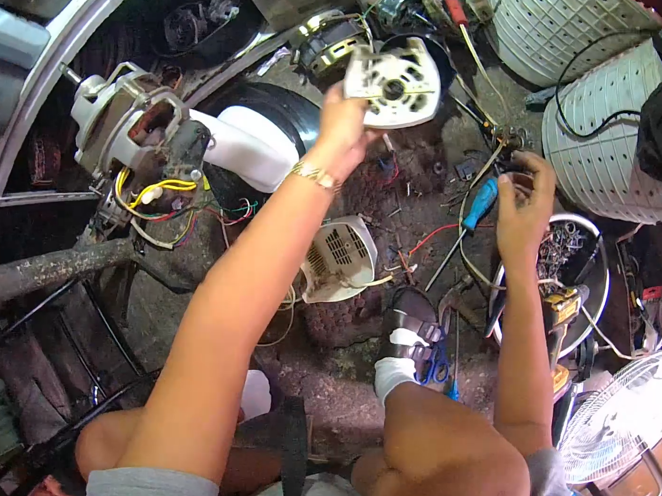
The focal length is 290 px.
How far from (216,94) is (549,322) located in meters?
0.81

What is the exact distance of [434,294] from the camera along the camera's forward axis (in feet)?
1.74

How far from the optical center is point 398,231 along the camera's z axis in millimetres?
538

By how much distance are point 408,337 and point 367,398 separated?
0.710 ft

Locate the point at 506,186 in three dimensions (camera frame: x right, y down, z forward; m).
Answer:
(0.198, -0.071, 0.285)

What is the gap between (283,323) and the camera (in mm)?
596

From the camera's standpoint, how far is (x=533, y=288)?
0.906ft

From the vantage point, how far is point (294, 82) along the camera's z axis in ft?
1.75

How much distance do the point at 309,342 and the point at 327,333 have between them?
48mm

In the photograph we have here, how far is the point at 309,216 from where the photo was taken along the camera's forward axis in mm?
294

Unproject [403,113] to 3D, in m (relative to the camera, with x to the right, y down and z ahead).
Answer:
(0.088, -0.165, 0.326)

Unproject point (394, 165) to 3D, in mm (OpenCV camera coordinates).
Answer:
(117, -152, 518)

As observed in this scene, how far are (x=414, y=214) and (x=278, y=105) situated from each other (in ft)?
1.09

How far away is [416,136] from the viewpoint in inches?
20.39

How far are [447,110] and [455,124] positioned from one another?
0.106 feet

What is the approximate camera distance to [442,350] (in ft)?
1.82

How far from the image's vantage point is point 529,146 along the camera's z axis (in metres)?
0.41
